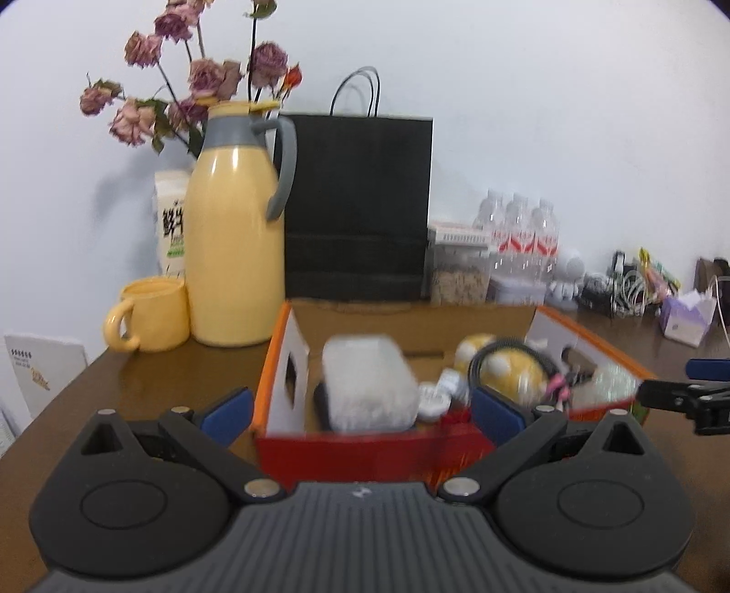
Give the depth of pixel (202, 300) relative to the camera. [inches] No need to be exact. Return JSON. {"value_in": 16}
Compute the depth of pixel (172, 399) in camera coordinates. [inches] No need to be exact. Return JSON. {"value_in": 12}
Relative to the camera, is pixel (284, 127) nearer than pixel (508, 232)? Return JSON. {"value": true}
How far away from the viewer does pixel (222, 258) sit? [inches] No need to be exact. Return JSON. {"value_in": 15}
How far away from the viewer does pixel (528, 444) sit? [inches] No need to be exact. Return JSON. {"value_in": 3}
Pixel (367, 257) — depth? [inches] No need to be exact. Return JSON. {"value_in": 22}
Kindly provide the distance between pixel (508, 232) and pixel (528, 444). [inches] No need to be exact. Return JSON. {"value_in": 25}
